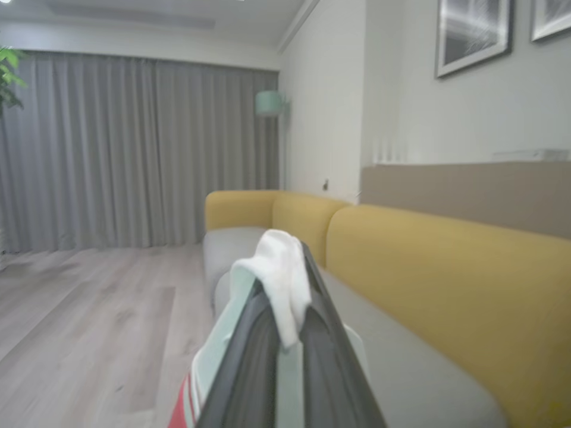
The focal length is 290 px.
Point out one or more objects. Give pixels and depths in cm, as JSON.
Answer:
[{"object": "tan panel", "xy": [499, 190], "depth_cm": 99.3}, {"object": "pale wall", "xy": [560, 94], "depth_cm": 104.3}, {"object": "lamp", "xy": [269, 101], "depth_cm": 301.1}]

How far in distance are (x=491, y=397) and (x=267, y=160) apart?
3.290 metres

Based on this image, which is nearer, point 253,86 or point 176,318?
point 176,318

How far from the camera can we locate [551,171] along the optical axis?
841 millimetres

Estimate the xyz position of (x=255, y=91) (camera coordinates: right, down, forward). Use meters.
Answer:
(-0.359, -1.463, 3.531)

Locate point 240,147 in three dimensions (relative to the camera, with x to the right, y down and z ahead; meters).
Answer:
(-0.543, -0.809, 3.555)

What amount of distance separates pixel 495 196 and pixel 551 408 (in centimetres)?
66.3

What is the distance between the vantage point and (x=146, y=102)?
320.7 cm

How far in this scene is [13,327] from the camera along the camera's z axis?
60.64 inches

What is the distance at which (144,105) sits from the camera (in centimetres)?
320.2

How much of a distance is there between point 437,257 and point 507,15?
1.135m

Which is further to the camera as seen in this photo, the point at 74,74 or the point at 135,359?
the point at 74,74

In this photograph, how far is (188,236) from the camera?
3.506 m

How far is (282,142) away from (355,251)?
7.948 ft

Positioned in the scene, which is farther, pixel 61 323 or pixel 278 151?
pixel 278 151

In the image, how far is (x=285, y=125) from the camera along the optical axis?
3.381 meters

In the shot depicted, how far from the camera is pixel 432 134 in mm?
1645

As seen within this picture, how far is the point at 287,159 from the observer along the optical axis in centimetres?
333.0
